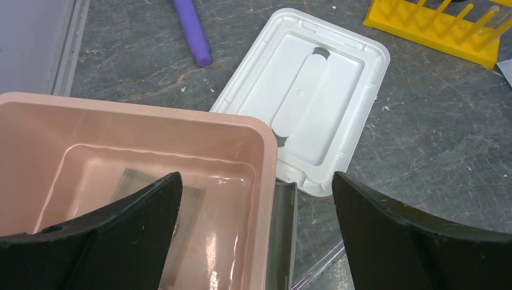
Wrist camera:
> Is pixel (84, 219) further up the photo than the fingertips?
no
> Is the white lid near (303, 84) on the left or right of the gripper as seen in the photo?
right
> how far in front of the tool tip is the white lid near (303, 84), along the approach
27.1 cm
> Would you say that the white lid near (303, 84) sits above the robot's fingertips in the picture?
yes
